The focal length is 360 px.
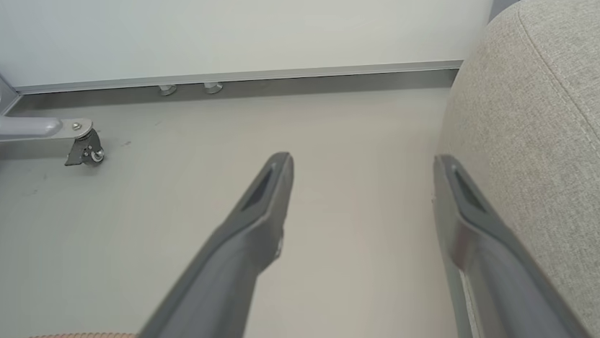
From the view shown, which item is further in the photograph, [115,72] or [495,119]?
[115,72]

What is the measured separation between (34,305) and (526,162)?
25.51 inches

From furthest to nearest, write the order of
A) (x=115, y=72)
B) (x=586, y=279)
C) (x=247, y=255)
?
(x=115, y=72)
(x=586, y=279)
(x=247, y=255)

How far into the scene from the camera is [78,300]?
1.803ft

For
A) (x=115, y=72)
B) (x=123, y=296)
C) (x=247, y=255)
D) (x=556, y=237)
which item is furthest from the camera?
(x=115, y=72)

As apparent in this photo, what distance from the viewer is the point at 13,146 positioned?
78.1cm

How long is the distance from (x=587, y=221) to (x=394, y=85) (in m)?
0.57

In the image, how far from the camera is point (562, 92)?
0.21 meters

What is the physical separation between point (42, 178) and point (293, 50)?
0.52m

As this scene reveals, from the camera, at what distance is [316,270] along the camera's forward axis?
19.95 inches

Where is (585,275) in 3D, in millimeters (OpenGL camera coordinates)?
(146, -56, -167)

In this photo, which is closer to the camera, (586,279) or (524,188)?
(586,279)

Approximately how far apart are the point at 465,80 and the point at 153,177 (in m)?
0.55

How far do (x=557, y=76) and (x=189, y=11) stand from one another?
0.56 meters

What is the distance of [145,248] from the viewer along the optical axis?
58.1 centimetres

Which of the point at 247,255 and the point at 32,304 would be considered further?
the point at 32,304

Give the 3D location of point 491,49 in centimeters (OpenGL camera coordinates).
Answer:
(16.6, 10.3, -28.2)

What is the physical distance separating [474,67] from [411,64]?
34.7 cm

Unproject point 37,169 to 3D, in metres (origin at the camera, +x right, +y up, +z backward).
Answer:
(-0.488, 0.001, -0.727)

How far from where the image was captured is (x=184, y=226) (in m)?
0.59

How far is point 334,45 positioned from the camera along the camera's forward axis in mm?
615

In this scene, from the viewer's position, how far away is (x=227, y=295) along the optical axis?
0.237ft

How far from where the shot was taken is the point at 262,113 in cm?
72.1
